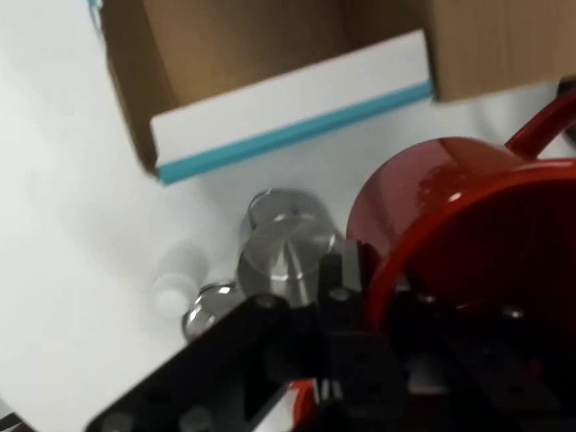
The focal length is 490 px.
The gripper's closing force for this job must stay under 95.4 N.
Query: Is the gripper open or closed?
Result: It can't be told for sure, because the view of the gripper's jaws is dark and partly blocked.
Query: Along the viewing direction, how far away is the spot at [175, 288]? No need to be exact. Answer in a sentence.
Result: It's about 39 cm away.
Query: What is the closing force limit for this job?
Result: Under 95.4 N
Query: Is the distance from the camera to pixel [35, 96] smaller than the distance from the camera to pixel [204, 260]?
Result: yes
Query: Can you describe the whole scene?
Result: A shiny red mug is close to the camera beside a dark gripper, above a white surface. Behind them are an open cardboard box with a white and teal flap, some shiny metal items and a small white item. Part of another red object shows near the bottom.
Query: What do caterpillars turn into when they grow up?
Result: Caterpillars turn into butterflies or moths.
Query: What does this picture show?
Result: It shows a red mug by a black gripper, with an open cardboard box and small metal and white items on a white surface.
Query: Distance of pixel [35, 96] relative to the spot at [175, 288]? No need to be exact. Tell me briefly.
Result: 19 cm or so.
